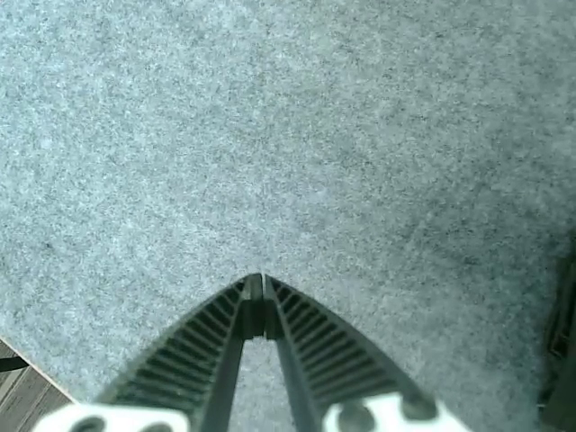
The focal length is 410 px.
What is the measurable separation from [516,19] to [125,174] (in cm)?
30.1

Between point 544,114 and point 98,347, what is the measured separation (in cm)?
35.3

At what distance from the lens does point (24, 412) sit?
0.99 metres

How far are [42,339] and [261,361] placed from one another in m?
0.16

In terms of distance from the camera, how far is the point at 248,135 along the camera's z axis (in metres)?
0.30

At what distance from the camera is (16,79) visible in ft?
1.06

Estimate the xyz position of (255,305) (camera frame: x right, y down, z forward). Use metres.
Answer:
(-0.010, 0.027, 0.123)

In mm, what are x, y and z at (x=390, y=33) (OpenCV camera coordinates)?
(74, -131, 292)

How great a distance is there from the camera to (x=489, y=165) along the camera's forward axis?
0.28 metres

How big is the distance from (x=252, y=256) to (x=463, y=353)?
0.15m

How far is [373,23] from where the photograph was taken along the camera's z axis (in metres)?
0.29

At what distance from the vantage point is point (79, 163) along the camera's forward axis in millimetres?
312

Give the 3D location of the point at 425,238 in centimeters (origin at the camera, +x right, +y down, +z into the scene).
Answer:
(9.4, 1.5, 27.7)

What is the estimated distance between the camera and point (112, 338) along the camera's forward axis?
0.30 metres

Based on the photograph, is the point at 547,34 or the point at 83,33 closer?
the point at 547,34

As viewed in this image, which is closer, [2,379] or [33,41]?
[33,41]

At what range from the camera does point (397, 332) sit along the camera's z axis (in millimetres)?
274

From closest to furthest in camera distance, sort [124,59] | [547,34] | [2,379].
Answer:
[547,34] < [124,59] < [2,379]

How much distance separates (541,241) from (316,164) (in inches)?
6.21

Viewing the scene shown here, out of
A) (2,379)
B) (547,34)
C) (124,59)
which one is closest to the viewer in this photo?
(547,34)

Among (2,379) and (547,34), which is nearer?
(547,34)

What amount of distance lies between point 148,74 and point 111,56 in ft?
0.11

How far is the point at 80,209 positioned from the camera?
0.31 meters
